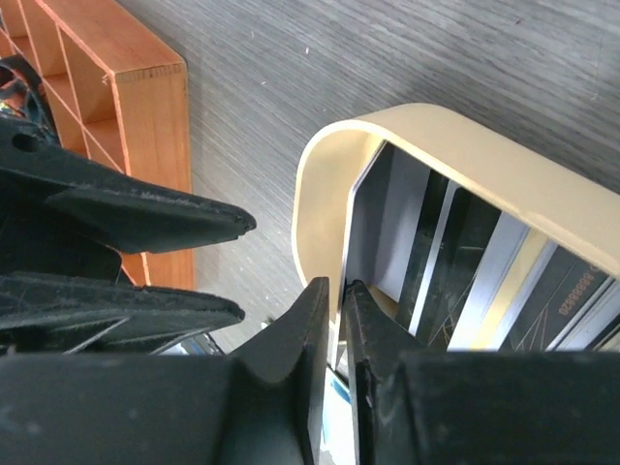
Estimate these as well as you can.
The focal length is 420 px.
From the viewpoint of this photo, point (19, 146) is 15 cm away.
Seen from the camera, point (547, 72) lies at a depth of 12 cm.
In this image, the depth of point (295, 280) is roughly 29 cm.
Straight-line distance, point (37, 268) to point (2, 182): 4 cm.
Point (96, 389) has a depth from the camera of 3 cm.
